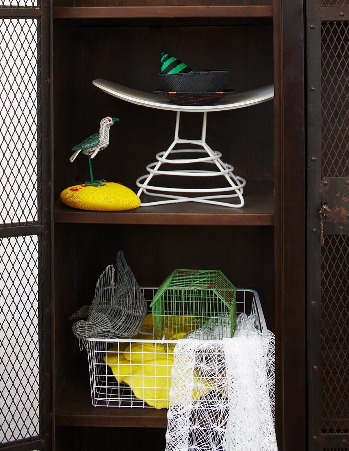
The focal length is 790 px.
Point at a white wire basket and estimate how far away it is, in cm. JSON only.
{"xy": [144, 362], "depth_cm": 195.1}
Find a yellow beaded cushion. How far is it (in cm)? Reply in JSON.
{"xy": [100, 197], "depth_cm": 184.9}
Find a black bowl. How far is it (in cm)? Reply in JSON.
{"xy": [194, 97], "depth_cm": 186.4}
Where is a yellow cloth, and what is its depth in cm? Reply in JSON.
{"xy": [145, 368], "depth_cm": 193.5}
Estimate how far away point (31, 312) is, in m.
1.793
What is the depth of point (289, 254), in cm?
179.9
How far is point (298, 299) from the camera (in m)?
1.807
